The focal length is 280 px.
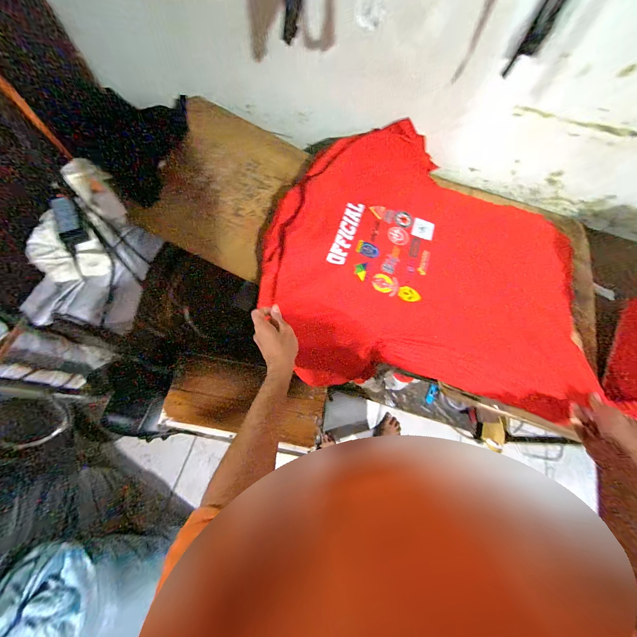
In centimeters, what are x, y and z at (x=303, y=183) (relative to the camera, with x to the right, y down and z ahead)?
(-3.8, -34.7, 71.8)

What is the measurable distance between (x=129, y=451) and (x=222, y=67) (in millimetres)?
1470

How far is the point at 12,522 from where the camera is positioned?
78.6 centimetres

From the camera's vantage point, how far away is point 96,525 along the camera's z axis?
100.2 centimetres

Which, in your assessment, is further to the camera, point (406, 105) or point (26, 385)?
point (26, 385)

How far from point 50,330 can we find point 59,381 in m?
0.236

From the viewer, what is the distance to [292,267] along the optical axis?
2.021 ft

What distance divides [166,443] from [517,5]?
1847mm

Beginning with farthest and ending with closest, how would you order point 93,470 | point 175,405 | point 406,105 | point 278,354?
1. point 93,470
2. point 175,405
3. point 406,105
4. point 278,354

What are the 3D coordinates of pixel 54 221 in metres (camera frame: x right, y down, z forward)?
(-0.635, -0.233, 0.673)

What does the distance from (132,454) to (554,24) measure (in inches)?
73.54

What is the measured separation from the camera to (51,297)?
2.235 ft

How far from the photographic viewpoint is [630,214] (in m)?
0.779

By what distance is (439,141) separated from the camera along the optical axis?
76.5 centimetres

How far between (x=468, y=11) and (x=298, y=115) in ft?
1.547

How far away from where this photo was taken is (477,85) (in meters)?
0.638

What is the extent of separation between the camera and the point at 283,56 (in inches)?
28.18

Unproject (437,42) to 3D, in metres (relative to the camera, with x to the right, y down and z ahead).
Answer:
(0.255, -0.590, 0.592)

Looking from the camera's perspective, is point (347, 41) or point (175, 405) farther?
point (175, 405)

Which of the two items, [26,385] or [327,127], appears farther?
[26,385]

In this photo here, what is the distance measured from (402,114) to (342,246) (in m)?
0.416

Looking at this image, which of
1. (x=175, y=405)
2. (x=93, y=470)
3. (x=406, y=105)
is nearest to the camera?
(x=406, y=105)

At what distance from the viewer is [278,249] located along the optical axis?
0.623m
